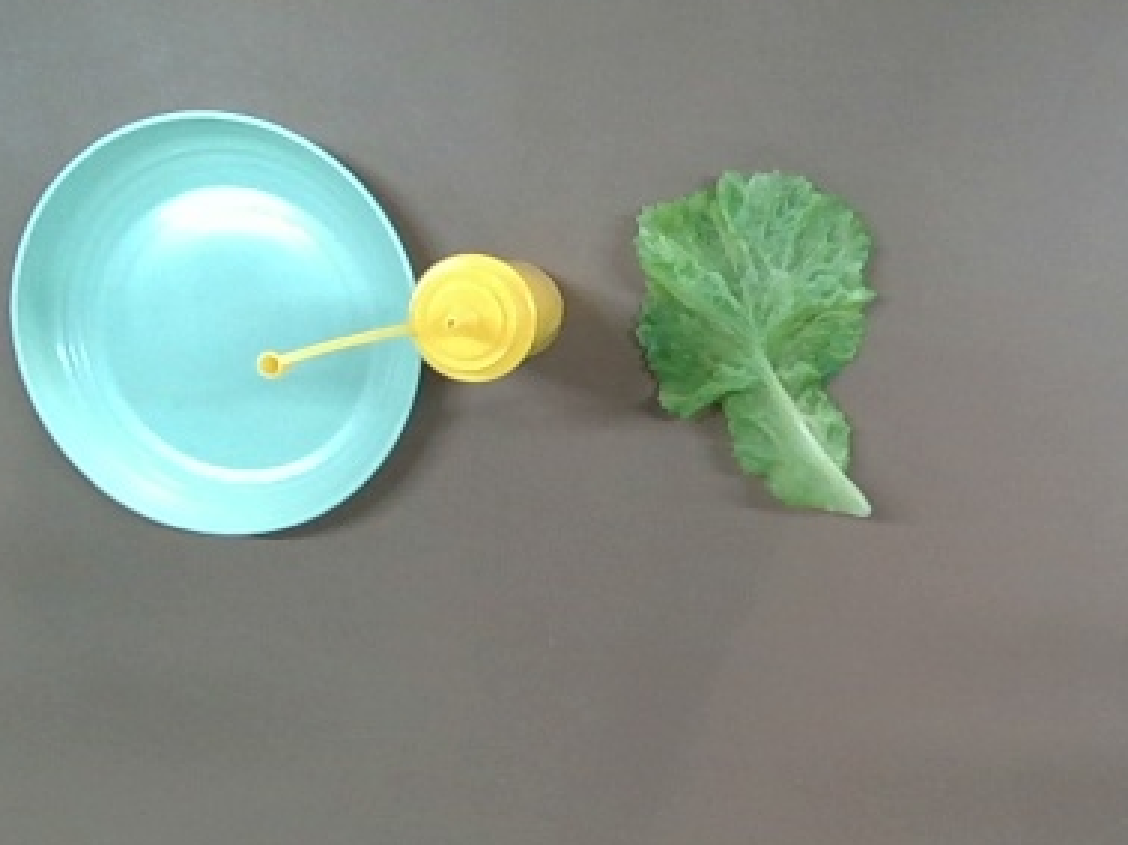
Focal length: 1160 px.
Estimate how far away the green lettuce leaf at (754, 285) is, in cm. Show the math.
Real span ≈ 14.1 cm
Edges: (754, 174), (754, 473)
Apparent span = 473 - 174 = 299 px
Distance from the camera = focal length · real span / apparent span = 1160 · 14.1 / 299 = 54.7 cm
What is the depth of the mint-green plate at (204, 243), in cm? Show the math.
Real span ≈ 19.9 cm
Edges: (216, 114), (216, 532)
Apparent span = 532 - 114 = 418 px
Distance from the camera = focal length · real span / apparent span = 1160 · 19.9 / 418 = 55.2 cm
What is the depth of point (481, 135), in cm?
55.1
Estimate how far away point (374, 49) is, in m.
0.545
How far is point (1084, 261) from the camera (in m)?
0.554
